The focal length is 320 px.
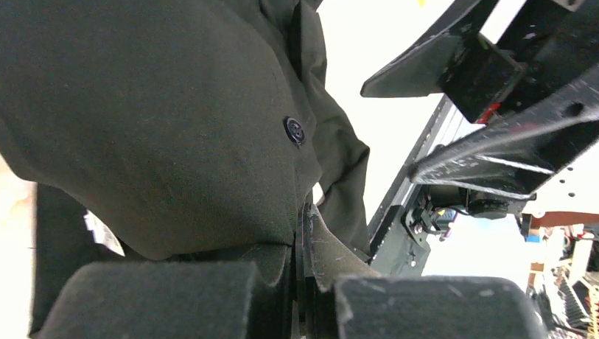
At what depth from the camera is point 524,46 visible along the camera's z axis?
206 mm

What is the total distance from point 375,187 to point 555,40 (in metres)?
0.302

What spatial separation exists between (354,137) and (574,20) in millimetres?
252

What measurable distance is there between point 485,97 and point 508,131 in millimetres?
65

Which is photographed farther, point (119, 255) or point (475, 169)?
point (119, 255)

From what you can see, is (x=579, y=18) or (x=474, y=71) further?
(x=474, y=71)

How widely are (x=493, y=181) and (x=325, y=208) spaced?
0.679 feet

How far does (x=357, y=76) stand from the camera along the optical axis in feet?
1.487

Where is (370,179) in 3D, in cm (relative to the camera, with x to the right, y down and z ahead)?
(10.2, 1.4, 45.6)

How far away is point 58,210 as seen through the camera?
0.218m

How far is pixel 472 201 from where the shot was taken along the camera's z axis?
0.475 meters

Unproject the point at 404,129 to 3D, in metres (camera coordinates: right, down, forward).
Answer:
(0.175, -0.067, 0.528)

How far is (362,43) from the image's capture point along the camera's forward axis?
46.7 centimetres

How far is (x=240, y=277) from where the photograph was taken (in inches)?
1.32

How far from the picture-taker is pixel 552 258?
9.002 feet

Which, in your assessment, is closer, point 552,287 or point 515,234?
point 515,234

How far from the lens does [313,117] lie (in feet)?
1.161

